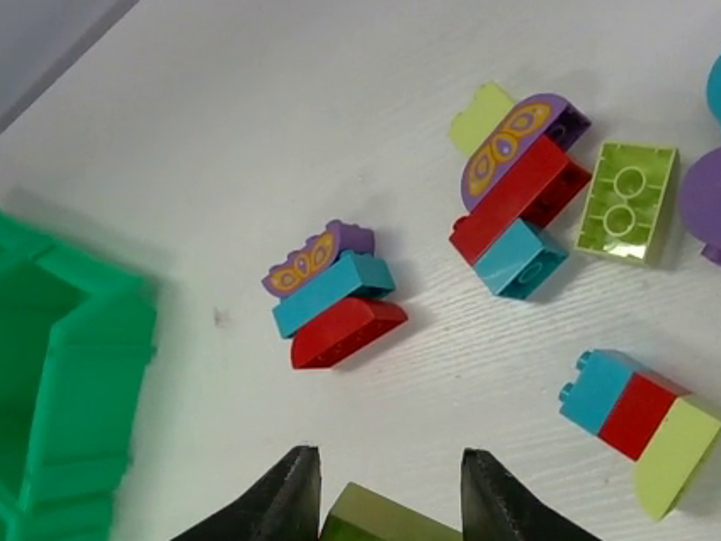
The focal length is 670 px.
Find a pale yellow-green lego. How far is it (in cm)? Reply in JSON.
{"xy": [689, 431], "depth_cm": 25.5}
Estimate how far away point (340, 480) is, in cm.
39.3
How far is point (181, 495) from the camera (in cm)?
47.7
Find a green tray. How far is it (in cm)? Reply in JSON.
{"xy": [24, 342], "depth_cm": 51.8}
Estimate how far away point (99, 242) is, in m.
0.532
